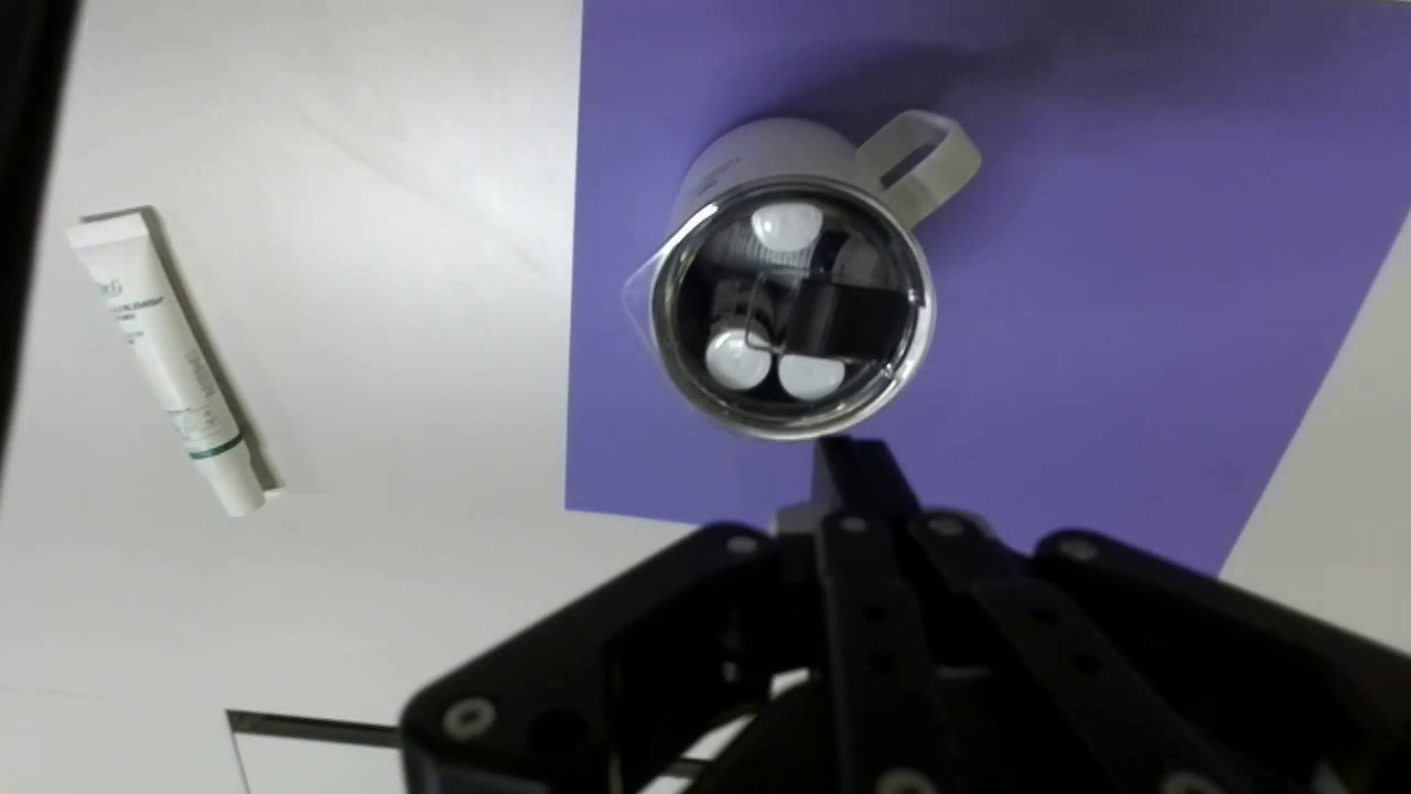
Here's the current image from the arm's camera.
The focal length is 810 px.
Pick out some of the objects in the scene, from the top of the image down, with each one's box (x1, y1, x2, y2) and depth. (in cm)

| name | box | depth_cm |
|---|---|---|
| purple paper sheet | [566, 0, 1411, 572] | 32.3 |
| white mug | [623, 110, 981, 440] | 29.8 |
| white squeeze tube | [67, 213, 265, 516] | 33.7 |

